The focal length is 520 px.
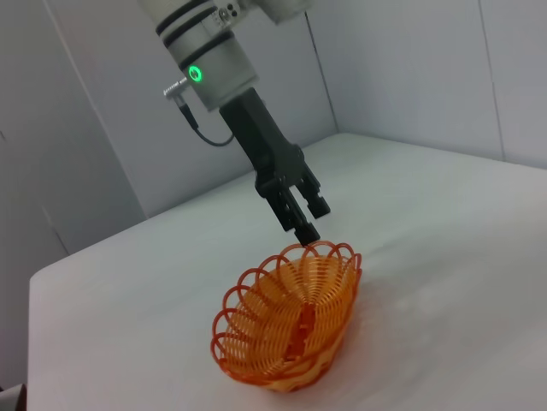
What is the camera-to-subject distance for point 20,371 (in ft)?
4.21

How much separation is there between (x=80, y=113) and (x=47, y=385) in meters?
0.81

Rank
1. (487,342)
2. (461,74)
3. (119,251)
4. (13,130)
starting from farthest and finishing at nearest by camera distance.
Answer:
(13,130) > (119,251) > (461,74) > (487,342)

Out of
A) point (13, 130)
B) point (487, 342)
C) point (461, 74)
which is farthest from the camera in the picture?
point (13, 130)

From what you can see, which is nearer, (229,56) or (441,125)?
(229,56)

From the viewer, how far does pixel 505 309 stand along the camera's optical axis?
41.4cm

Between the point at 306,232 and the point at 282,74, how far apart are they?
22.16 inches

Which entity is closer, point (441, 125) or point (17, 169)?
point (441, 125)

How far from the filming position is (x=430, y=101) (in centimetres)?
75.2

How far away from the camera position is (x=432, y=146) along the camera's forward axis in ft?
2.60

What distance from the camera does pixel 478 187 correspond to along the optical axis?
0.62 metres

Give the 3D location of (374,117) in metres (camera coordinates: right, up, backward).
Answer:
(0.167, 0.155, -0.905)

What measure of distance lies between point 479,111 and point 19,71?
960 millimetres

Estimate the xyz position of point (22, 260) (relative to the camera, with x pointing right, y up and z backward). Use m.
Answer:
(-0.603, -0.127, -1.229)

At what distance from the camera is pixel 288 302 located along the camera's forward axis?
0.48 m

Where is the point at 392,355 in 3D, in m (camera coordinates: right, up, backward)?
(0.089, -0.116, -0.407)

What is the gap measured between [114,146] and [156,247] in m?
0.22

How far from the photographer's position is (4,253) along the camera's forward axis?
1212mm

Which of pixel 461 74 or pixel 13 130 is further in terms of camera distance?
pixel 13 130

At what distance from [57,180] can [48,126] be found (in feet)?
0.41

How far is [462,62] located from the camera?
66.4 cm

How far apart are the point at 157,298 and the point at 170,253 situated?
4.81 inches

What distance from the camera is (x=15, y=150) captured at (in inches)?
46.13
